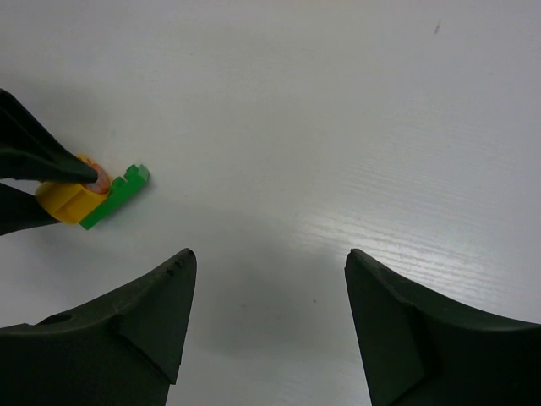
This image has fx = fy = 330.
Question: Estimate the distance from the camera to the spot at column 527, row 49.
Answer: 264mm

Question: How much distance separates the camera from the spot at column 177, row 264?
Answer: 121mm

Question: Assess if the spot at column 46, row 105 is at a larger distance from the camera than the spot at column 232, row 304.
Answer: yes

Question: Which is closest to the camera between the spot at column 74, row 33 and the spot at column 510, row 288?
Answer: the spot at column 510, row 288

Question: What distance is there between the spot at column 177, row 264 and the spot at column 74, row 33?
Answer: 326mm

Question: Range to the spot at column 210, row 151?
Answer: 288mm

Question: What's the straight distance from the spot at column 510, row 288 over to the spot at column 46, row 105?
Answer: 432mm

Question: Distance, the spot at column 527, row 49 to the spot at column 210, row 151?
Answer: 271mm

